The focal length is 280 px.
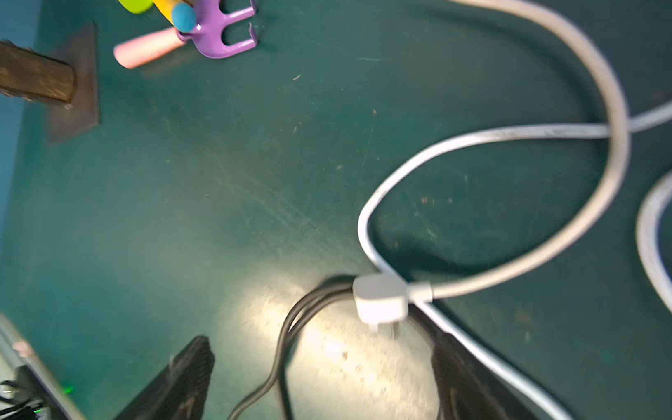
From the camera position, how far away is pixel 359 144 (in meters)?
0.235

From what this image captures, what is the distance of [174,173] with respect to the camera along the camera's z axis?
316 millimetres

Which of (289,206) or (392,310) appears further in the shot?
(289,206)

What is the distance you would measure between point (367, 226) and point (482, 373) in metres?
0.156

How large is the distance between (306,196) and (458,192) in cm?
12.5

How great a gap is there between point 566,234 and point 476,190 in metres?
0.056

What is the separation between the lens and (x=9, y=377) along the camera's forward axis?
1.558 ft

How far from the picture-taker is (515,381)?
0.646ft

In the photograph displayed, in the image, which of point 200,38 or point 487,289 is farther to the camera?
point 200,38

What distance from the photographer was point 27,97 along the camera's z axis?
1.129 feet

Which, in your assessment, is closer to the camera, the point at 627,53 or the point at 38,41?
the point at 627,53

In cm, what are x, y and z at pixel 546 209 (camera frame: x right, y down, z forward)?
(13.7, -0.1, 19.2)

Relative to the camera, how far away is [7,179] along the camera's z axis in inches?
18.56

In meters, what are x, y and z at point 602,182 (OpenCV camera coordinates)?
(0.162, -0.016, 0.181)

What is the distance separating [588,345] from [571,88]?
0.495ft

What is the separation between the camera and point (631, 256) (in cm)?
17.8

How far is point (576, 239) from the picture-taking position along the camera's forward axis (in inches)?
7.35
